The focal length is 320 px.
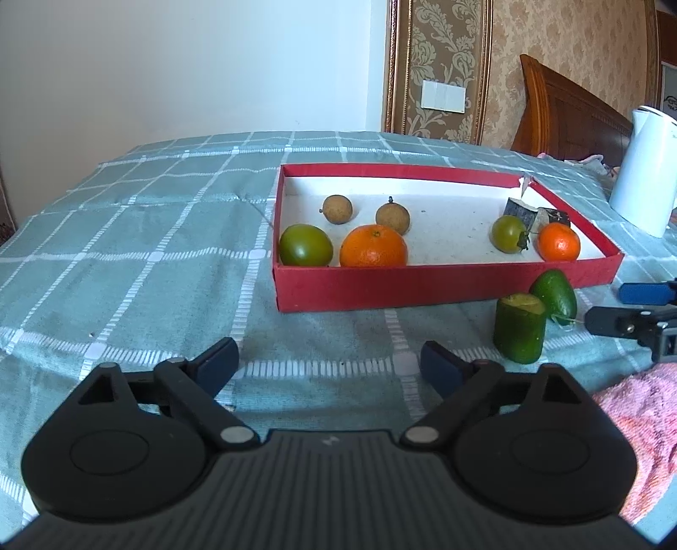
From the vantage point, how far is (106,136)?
0.672m

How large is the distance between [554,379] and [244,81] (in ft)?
2.971

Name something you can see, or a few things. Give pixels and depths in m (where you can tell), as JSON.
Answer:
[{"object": "pink towel", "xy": [648, 427]}, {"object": "shallow red box", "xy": [444, 286], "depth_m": 0.185}, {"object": "wooden headboard", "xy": [567, 114], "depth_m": 0.970}, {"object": "white kettle", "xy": [645, 169]}]

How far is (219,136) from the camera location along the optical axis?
0.607 meters

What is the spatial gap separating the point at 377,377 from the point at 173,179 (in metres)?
0.376

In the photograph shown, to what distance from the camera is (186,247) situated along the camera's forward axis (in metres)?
0.244

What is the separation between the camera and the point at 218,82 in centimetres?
71.2

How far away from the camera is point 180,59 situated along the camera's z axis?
63.9 centimetres

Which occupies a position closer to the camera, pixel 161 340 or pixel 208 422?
pixel 208 422

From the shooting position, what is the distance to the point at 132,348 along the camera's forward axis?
0.502ft

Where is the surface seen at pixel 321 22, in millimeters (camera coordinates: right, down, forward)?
(-22, -691, 693)

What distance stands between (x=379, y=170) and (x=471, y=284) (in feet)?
0.623

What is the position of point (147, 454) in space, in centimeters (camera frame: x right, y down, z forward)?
(-3.7, 3.8, 4.8)

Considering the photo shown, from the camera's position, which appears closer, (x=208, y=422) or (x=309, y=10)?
(x=208, y=422)

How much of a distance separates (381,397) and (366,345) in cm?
3.5

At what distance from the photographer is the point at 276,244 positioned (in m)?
0.189

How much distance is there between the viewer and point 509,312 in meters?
0.152
